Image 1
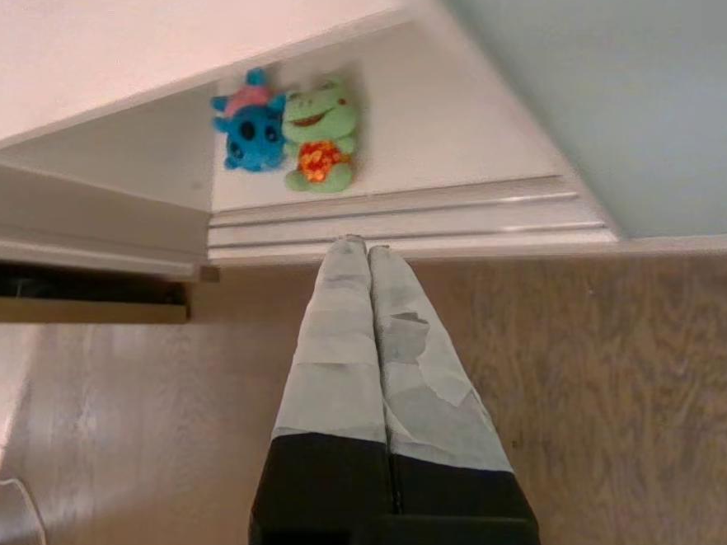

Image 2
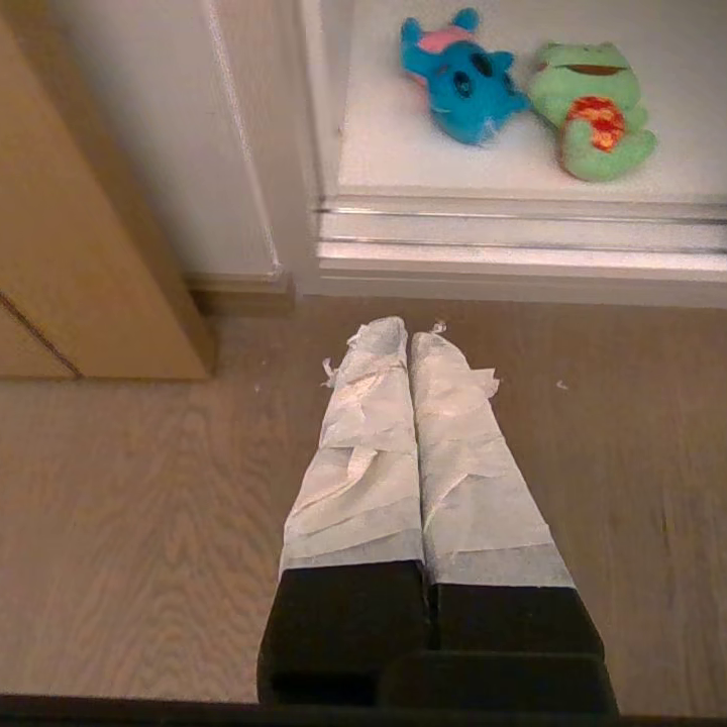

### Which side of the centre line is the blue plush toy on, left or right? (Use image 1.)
Left.

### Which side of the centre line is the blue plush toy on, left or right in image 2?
Right.

